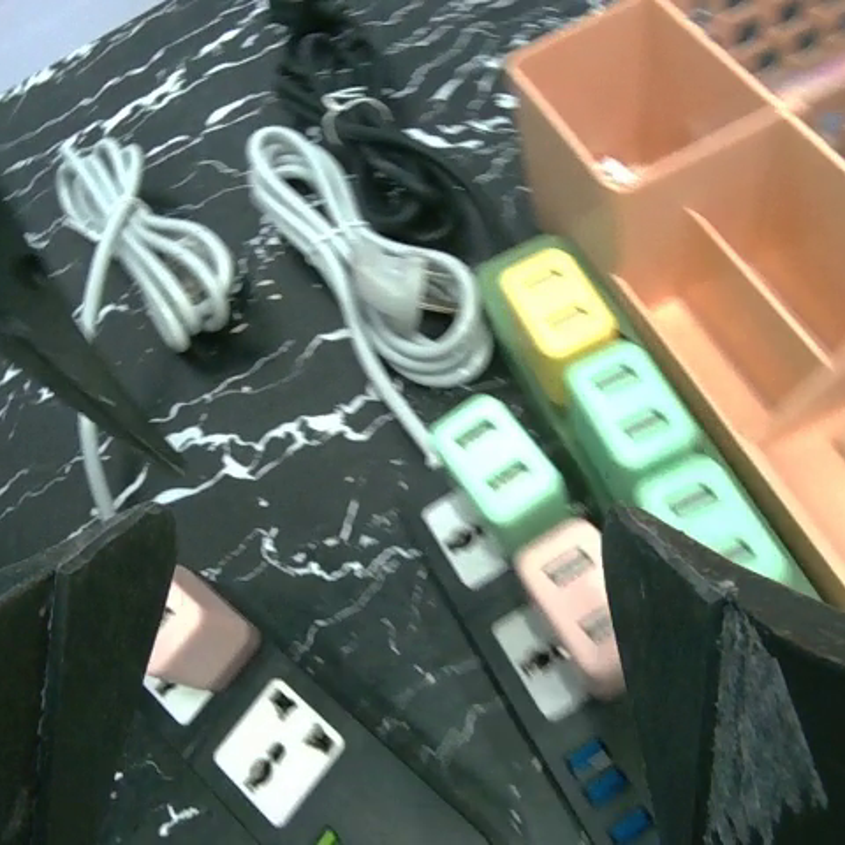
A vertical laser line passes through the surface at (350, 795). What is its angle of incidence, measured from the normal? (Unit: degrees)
roughly 1 degree
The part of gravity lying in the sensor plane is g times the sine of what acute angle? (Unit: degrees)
roughly 31 degrees
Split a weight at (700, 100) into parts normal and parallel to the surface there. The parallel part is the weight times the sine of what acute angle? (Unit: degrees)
roughly 88 degrees
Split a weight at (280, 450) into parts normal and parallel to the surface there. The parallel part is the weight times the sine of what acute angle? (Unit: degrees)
roughly 0 degrees
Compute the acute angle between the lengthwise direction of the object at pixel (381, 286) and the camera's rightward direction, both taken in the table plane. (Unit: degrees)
roughly 60 degrees
